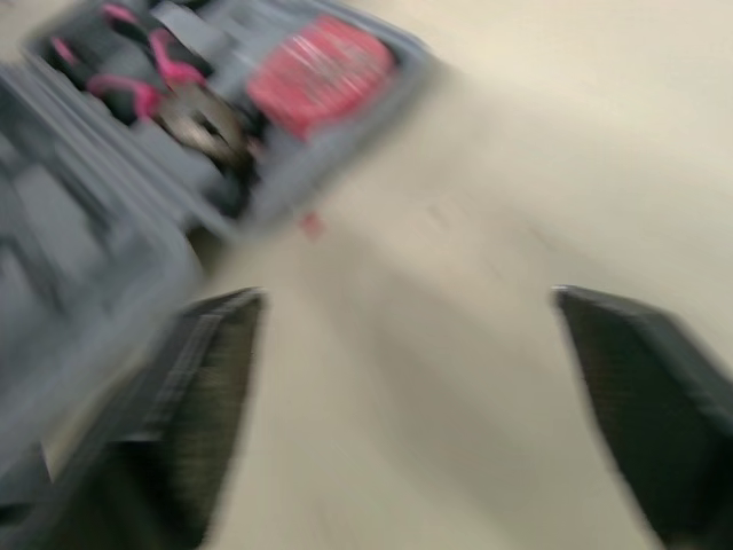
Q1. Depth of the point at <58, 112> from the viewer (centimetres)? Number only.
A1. 22.3

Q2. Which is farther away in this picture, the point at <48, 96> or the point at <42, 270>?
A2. point at <48, 96>

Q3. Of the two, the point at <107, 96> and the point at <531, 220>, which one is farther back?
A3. point at <107, 96>

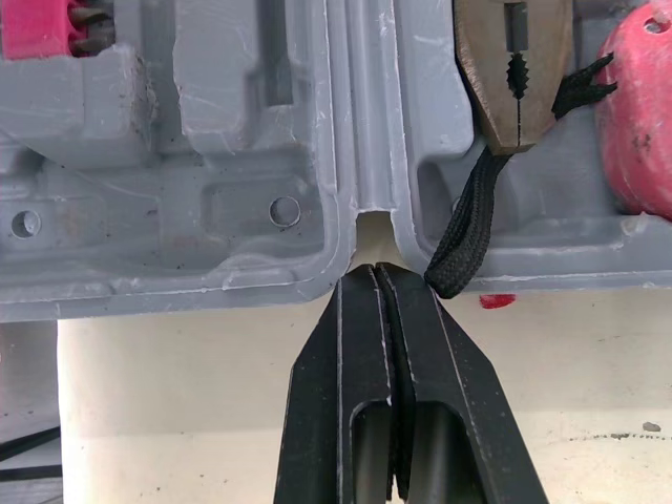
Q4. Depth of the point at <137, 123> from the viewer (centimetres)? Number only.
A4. 10.7

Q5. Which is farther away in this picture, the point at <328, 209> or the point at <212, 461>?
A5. point at <212, 461>

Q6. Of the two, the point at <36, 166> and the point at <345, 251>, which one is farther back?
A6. point at <36, 166>

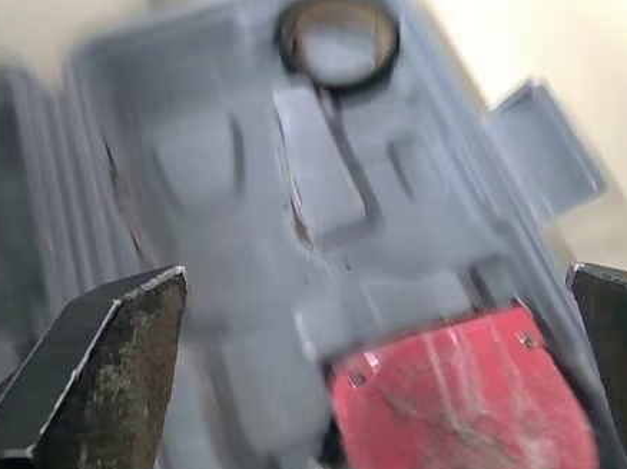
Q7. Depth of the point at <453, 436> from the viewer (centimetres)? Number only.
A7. 13.2

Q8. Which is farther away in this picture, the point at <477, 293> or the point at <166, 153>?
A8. point at <166, 153>

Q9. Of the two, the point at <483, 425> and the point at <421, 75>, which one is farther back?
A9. point at <421, 75>

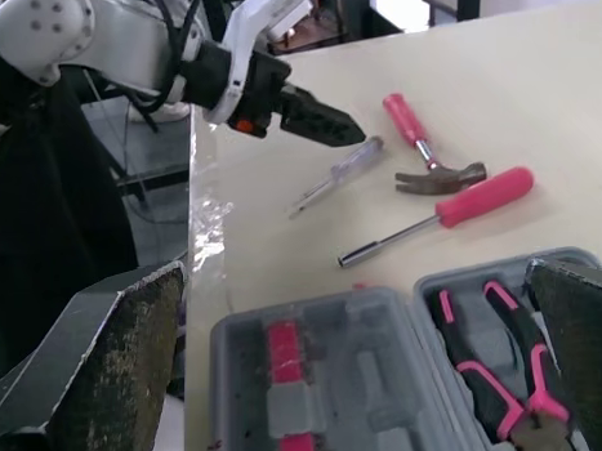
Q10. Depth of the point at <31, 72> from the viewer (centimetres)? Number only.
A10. 32.5

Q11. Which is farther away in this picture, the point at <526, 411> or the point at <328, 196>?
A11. point at <328, 196>

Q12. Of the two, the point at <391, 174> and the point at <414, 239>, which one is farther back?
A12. point at <391, 174>

